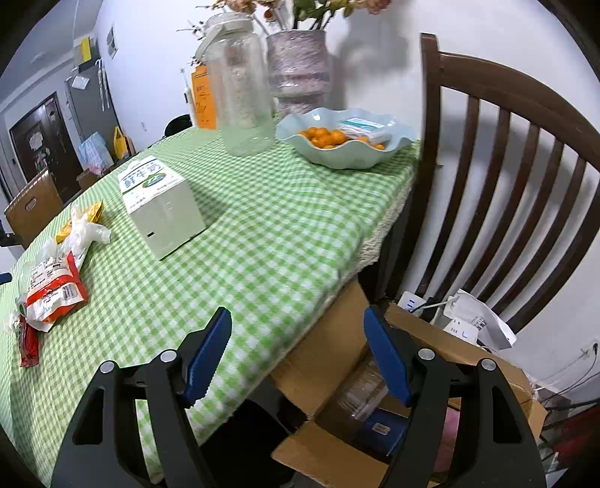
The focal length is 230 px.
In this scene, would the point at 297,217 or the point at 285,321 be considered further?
the point at 297,217

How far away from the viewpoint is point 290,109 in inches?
16.00

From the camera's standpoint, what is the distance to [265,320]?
0.170 meters

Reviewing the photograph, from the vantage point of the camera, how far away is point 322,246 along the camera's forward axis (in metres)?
0.216

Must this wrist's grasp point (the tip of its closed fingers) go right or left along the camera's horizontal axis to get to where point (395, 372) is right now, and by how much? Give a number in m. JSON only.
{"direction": "right", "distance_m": 0.033}

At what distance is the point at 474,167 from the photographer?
28.3 centimetres

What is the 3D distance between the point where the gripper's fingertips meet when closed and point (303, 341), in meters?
0.091

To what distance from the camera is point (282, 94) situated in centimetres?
37.4

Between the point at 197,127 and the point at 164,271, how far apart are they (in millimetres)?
668

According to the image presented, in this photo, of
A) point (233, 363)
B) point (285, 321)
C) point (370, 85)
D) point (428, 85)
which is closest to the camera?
point (233, 363)

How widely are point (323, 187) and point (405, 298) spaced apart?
0.354m

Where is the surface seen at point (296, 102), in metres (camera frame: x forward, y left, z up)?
(0.395, 0.006, 0.289)

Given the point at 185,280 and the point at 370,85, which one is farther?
the point at 370,85

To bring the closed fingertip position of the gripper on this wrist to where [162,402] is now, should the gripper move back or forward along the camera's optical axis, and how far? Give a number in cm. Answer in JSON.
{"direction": "back", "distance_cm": 8.2}

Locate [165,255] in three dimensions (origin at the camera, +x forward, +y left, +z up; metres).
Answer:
(0.233, 0.151, -0.008)

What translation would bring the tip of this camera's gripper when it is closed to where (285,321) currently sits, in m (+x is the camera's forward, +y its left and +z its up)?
(0.040, 0.011, -0.019)

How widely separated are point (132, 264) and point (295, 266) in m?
0.202

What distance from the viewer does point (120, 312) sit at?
180 millimetres

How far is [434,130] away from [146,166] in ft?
1.401

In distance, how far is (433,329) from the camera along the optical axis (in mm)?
273

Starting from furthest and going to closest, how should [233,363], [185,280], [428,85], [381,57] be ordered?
[381,57] → [428,85] → [185,280] → [233,363]

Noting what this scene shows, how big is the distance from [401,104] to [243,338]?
501 mm

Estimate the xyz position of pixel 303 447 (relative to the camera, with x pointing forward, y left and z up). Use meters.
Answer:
(0.140, -0.004, -0.167)

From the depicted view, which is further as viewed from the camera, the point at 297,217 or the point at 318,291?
the point at 297,217

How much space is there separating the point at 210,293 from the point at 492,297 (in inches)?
20.11

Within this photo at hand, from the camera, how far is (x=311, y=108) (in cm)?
40.7

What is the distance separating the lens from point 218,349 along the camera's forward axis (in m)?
0.090
